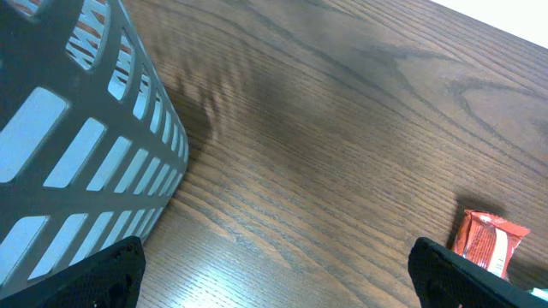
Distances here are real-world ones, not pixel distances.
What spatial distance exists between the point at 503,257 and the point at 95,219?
0.998ft

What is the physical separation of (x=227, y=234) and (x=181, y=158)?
8.5 centimetres

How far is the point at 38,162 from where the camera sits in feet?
0.291

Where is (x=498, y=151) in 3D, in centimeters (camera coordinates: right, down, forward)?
(24.1, -0.4, 29.7)

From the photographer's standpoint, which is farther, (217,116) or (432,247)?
(217,116)

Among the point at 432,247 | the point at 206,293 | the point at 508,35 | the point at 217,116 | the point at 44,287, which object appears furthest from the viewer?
the point at 508,35

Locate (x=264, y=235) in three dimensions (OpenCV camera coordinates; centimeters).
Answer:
(-1.1, 7.8, 26.7)

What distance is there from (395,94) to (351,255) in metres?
0.178

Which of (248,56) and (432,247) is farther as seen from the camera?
(248,56)

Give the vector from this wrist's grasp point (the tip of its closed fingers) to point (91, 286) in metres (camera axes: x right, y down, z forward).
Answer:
(-0.048, 0.001, -0.023)

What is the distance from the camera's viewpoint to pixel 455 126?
0.987 feet

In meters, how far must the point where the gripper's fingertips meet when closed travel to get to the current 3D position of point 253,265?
0.181

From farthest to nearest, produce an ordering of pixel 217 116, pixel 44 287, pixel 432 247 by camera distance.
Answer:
pixel 217 116 > pixel 432 247 > pixel 44 287

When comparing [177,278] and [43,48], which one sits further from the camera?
[177,278]

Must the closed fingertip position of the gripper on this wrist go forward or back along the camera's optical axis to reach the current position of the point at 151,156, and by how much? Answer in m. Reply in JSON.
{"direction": "forward", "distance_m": 0.078}

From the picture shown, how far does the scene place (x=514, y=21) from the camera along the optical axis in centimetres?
32.7

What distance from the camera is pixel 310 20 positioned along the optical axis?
31.9cm

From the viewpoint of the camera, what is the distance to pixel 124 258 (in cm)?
8.7

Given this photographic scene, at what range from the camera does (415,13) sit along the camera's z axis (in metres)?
0.329

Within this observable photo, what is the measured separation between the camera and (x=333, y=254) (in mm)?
268

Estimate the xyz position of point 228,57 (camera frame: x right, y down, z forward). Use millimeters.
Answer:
(-52, -106, 302)

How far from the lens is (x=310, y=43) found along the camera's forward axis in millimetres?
312

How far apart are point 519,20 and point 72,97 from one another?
0.448 m

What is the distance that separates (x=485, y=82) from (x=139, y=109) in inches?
14.12

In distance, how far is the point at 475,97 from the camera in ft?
1.014

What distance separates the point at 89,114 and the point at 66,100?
0.014 metres

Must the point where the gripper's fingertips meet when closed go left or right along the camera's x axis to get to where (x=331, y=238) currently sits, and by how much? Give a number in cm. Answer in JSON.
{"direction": "right", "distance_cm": 5.6}
